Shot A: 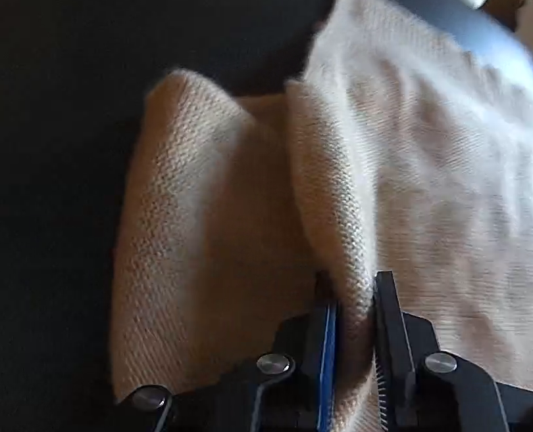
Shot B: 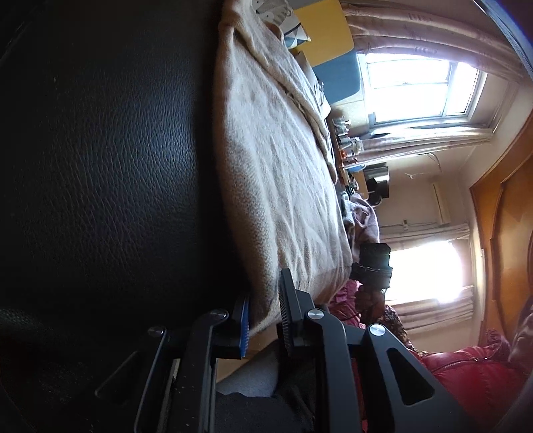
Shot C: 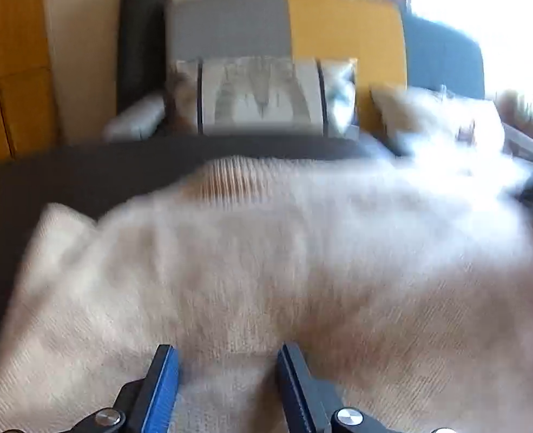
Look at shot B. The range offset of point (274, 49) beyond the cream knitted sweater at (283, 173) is 4.1 centimeters.
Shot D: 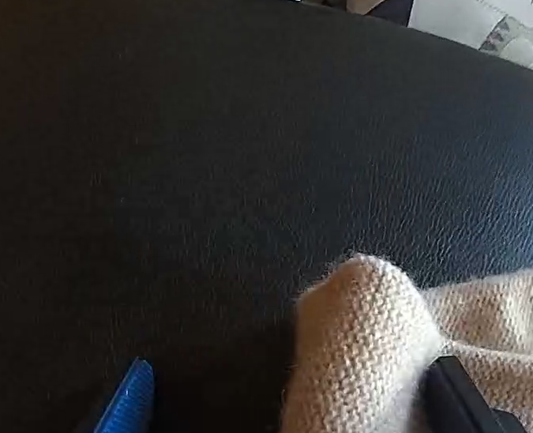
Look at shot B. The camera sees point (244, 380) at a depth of 27.7 centimeters.
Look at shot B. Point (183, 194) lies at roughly 8.9 centimeters from the camera.
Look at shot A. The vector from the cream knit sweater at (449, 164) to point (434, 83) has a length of 5.8 centimeters.
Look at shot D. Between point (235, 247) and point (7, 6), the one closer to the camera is point (235, 247).
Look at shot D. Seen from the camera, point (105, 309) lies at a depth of 12.4 centimeters.
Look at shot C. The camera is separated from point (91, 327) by 12.5 centimeters.
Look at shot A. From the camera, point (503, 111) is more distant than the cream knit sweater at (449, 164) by 5.9 centimeters.
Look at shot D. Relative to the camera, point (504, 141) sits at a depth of 19.4 centimeters.
